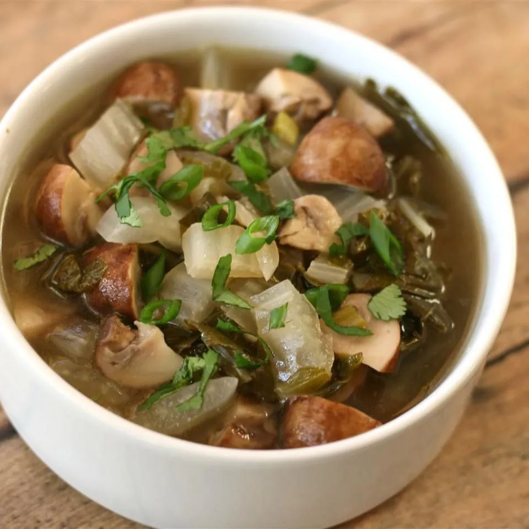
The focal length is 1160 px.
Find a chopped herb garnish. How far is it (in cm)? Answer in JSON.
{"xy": [176, 381], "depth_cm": 29.3}
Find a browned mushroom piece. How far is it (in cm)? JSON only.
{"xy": [341, 156], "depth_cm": 33.5}
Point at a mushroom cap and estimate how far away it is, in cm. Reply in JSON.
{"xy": [322, 421], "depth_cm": 28.3}
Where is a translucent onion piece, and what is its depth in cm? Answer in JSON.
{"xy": [293, 340], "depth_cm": 29.5}
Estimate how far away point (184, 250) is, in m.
0.307
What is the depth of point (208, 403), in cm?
29.0
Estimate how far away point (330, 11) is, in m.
0.438
